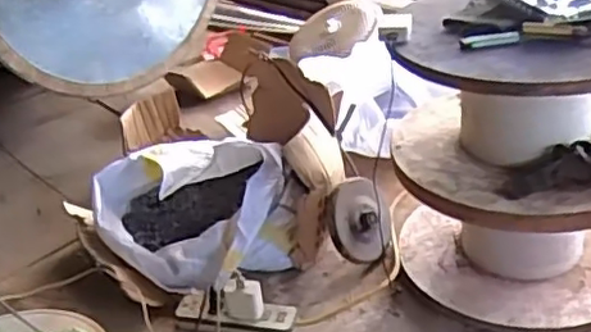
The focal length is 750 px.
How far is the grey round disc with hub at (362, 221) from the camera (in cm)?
133.5
